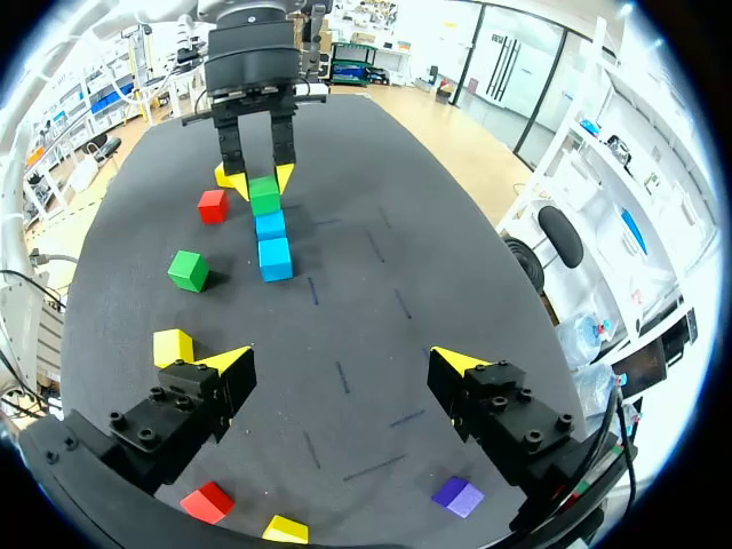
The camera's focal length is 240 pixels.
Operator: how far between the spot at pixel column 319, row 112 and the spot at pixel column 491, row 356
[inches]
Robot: 23.2 inches
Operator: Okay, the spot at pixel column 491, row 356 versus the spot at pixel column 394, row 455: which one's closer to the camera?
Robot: The spot at pixel column 394, row 455
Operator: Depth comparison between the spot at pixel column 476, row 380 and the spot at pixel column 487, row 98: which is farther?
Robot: The spot at pixel column 487, row 98
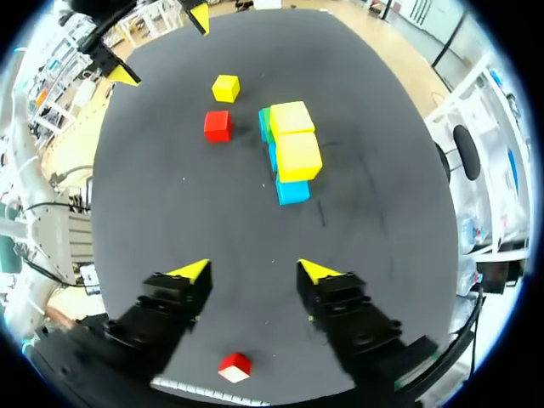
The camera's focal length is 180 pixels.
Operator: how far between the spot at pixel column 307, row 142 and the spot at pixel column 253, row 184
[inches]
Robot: 4.0 inches
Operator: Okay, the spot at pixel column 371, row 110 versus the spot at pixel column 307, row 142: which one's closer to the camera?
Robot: The spot at pixel column 307, row 142
